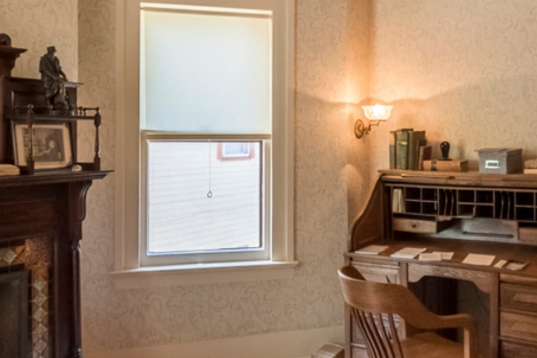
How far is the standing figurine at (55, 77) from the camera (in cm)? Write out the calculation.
Endpoints: (48, 46), (59, 110)
True size ≈ 30.5 cm
Size in pixels = √((59 − 48)² + (110 − 46)²) = 65 px
Focal length ≈ 590 px
Depth = focal length × true size / size in pixels = 590 × 30.5 / 65 = 276.8 cm
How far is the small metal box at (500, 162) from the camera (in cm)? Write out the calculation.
Endpoints: (478, 160), (523, 160)
True size ≈ 24.3 cm
Size in pixels = 523 − 478 = 45 px
Depth = focal length × true size / size in pixels = 590 × 24.3 / 45 = 318.6 cm
